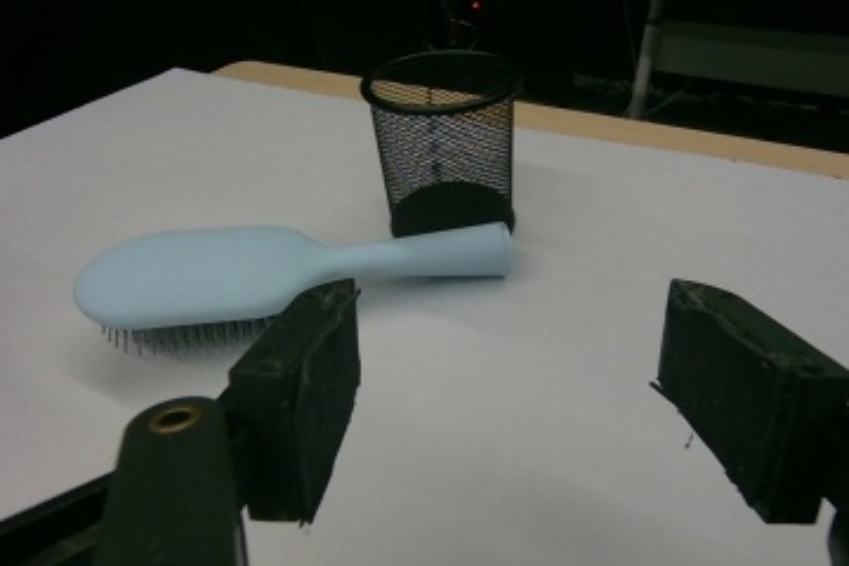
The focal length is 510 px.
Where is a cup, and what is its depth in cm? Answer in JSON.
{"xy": [437, 175], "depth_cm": 27.9}
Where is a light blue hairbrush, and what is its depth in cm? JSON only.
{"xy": [194, 288], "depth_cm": 24.2}
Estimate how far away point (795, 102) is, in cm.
182.0
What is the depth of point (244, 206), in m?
0.37
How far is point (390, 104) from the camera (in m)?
0.26
